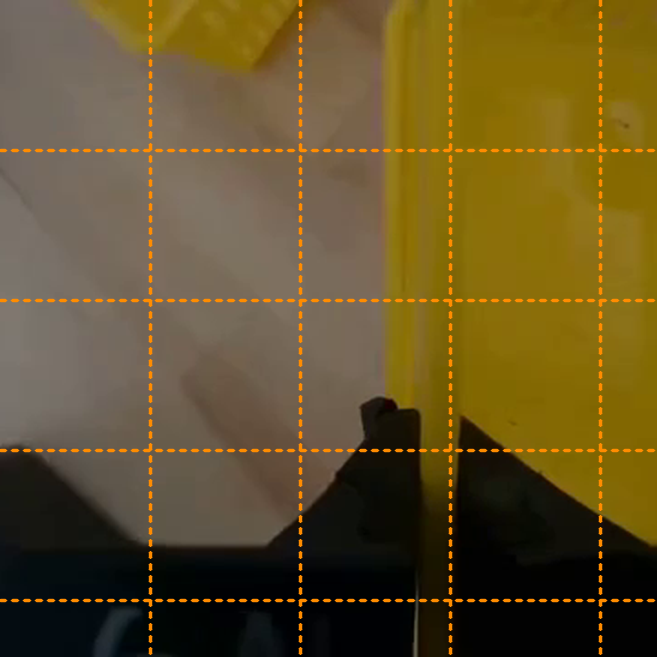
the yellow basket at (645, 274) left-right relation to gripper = right
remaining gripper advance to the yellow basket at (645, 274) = 7.1 centimeters
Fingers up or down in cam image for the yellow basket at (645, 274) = up
